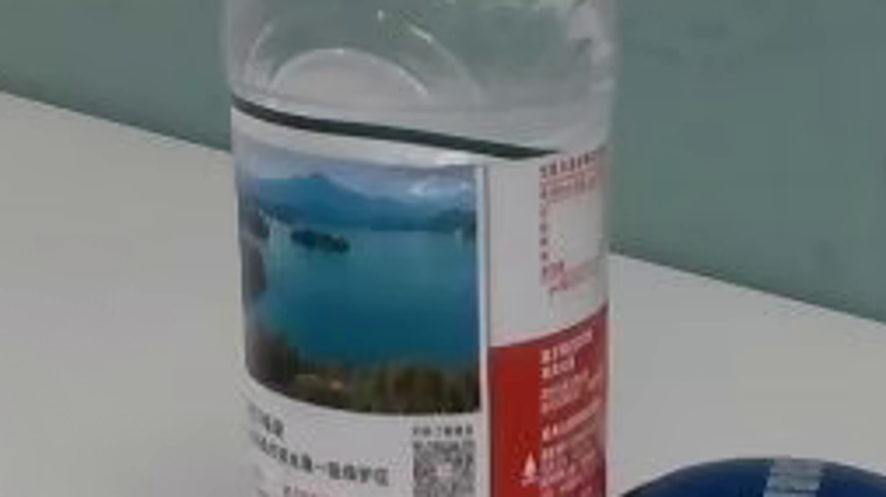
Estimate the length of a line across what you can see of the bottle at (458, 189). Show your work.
True span ~ 5.8 cm
Edges: (239, 189), (604, 189)
Span in pixels = 604 - 239 = 365 px
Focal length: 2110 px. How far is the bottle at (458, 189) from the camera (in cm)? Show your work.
Depth = focal length * true span / span in pixels = 2110 * 5.8 / 365 = 33.5 cm
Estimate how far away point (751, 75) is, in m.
0.649
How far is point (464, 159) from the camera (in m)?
0.325
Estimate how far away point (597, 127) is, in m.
0.343
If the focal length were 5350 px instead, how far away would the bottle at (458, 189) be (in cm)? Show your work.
Depth = focal length * true span / span in pixels = 5350 * 5.8 / 365 = 85.0 cm
